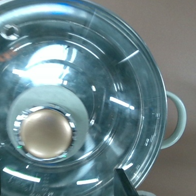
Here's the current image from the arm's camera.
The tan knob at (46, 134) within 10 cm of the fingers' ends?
Yes
